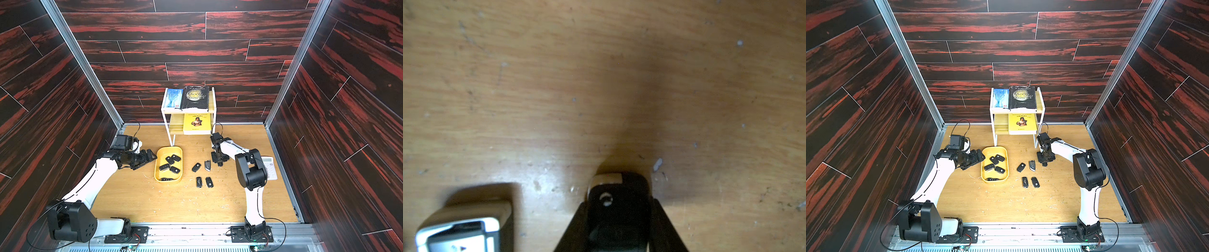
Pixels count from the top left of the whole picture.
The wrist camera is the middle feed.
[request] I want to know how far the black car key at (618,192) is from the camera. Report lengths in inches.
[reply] Roughly 3.0 inches.
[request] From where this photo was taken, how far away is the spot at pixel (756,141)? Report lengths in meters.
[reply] Roughly 0.092 meters.
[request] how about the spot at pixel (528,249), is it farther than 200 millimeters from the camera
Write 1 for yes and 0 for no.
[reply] 0
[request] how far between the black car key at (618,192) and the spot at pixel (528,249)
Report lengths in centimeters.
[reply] Roughly 7.5 centimeters.
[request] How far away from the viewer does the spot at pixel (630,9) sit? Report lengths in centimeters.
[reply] Roughly 7.2 centimeters.
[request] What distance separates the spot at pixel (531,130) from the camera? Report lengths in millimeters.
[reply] Roughly 86 millimeters.
